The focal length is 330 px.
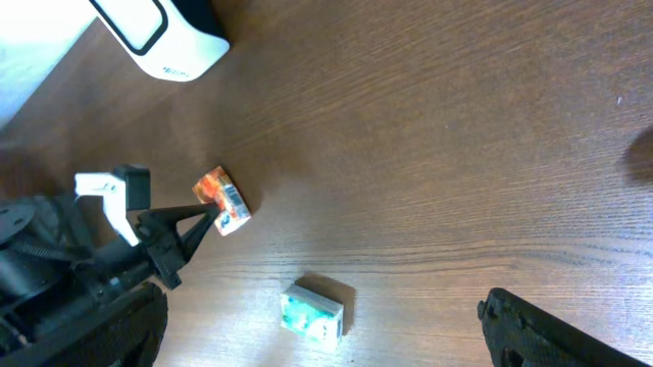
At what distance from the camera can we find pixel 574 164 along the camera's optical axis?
9.19 inches

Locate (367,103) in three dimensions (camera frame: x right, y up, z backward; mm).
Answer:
(40, 72, -299)

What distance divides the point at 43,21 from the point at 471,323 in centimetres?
65.7

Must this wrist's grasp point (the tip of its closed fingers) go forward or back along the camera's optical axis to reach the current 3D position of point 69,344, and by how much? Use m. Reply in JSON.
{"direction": "back", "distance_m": 0.033}

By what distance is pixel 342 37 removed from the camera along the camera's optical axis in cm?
29.4

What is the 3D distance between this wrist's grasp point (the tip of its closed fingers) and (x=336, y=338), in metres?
0.317

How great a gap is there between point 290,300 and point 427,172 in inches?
8.69

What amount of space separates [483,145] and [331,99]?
0.140 meters

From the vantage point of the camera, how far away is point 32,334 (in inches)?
10.89

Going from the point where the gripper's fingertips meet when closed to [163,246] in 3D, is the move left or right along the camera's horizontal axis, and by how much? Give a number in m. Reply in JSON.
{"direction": "left", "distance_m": 0.162}

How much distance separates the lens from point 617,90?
0.692ft

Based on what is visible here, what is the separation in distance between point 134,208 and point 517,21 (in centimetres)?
36.4

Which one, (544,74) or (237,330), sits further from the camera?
(237,330)

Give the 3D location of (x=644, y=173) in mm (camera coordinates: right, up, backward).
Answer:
(211, 6, -216)

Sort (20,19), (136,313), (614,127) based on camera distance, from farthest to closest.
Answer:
(20,19), (614,127), (136,313)

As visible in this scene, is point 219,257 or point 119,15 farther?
point 219,257

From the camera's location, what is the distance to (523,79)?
234 millimetres

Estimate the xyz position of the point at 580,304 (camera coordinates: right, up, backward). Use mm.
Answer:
(202, -96, -258)

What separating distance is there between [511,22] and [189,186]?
41.7cm

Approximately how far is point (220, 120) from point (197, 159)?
7.6cm

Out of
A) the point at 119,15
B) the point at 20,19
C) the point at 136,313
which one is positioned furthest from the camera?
the point at 20,19

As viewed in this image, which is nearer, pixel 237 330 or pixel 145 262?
pixel 145 262

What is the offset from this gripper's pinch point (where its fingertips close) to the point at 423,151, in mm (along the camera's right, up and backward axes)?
(87, 62, -191)

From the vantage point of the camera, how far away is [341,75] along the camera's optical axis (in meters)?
0.305

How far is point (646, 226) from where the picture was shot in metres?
0.224

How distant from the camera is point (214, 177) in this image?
40.6cm

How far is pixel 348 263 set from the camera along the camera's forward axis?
0.363m
